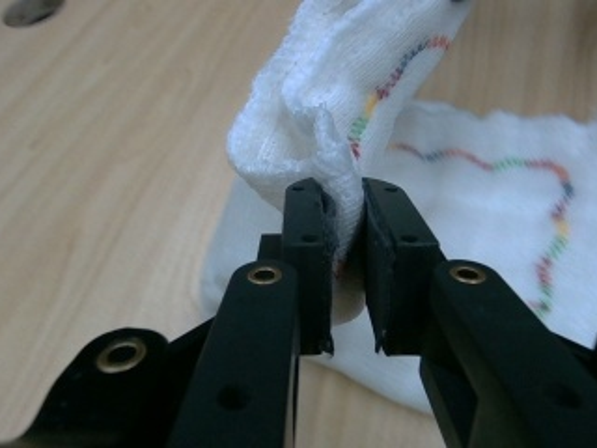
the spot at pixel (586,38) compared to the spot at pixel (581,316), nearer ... spot at pixel (581,316)
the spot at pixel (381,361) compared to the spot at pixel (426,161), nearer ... spot at pixel (381,361)
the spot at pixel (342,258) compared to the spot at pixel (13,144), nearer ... spot at pixel (342,258)
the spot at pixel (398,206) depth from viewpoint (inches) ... 3.6
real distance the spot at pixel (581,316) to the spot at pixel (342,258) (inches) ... 4.4
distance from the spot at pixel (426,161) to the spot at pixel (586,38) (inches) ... 5.2
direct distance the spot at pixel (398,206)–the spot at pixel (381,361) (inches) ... 3.2
